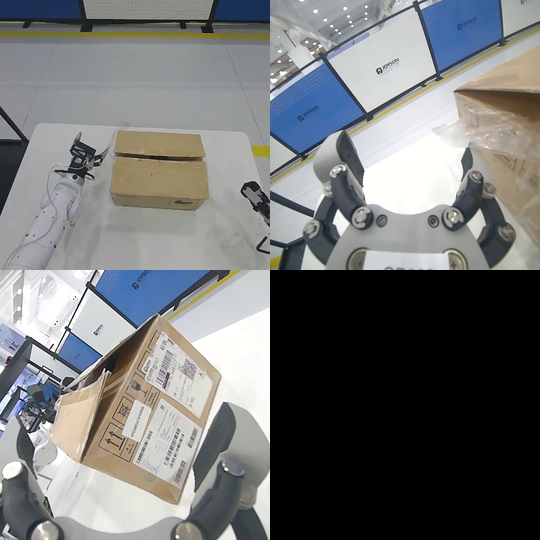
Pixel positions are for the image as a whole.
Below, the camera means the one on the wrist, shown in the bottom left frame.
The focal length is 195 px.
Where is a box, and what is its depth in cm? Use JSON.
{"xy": [148, 396], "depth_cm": 26.9}
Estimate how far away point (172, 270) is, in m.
2.254
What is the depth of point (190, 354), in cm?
31.2
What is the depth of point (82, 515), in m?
0.493
